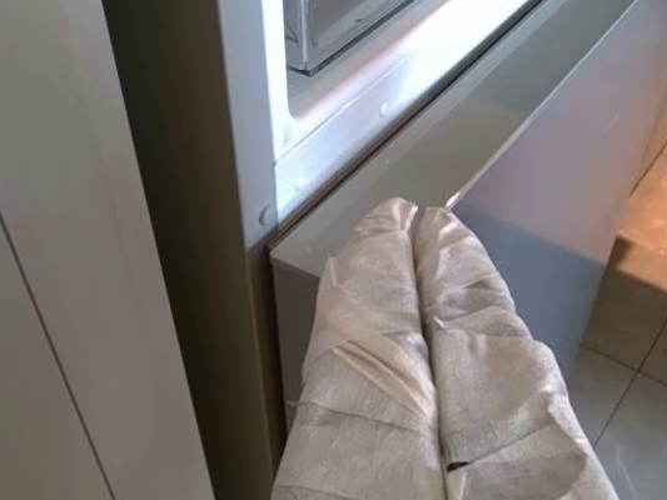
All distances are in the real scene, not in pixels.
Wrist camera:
Length of the straight line joining pixel (273, 96) and pixel (56, 368)? Answer in a sentence.
My estimate is 15.8 centimeters.
Is pixel (45, 135) nearer to the camera than pixel (56, 368), or the other way round? Answer in a sentence.
Pixel (45, 135) sits closer.
the depth at pixel (233, 485)? Answer in a sentence.
Its depth is about 59.9 centimeters.
Is pixel (33, 400) out past 20 centimeters from the camera? Answer yes or no.
Yes
how far away is pixel (182, 161) from the camera in this shot
Tell me briefly.
Roughly 38.8 centimeters.
How far back from the lens is pixel (273, 96)? Tell me briefly.
38.8 centimeters from the camera.
